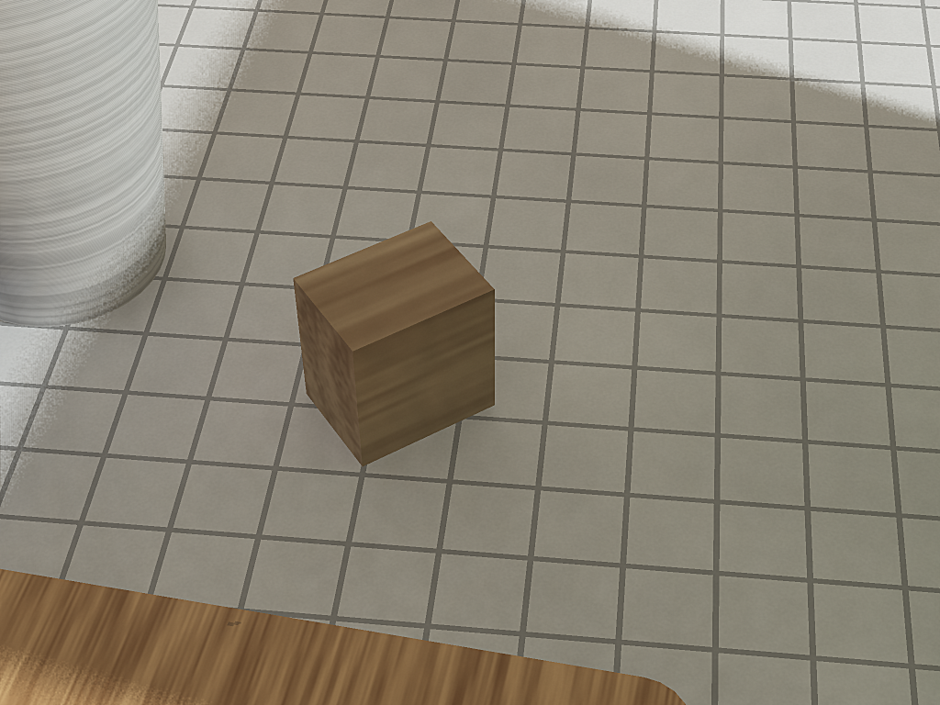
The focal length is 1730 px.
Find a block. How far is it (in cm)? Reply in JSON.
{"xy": [397, 341], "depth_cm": 35.6}
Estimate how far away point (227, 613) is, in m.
0.348
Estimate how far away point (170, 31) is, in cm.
49.2
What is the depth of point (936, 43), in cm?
48.4
